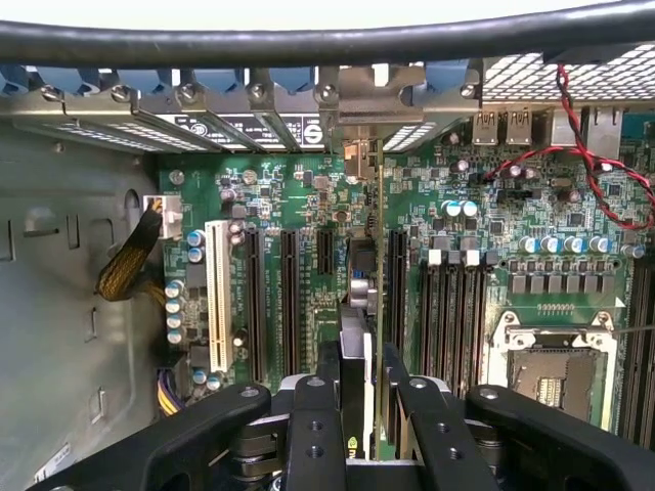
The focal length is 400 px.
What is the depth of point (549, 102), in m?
0.188
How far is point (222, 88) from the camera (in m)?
0.110
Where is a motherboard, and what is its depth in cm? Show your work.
Location: (508, 270)
Endpoints: (165, 260), (630, 291)
Apparent span = √((630 - 165)² + (291 - 260)²) = 466 px
True span ≈ 27.4 cm
Depth = focal length · true span / apparent span = 400 · 27.4 / 466 = 23.5 cm
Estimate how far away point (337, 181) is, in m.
0.229
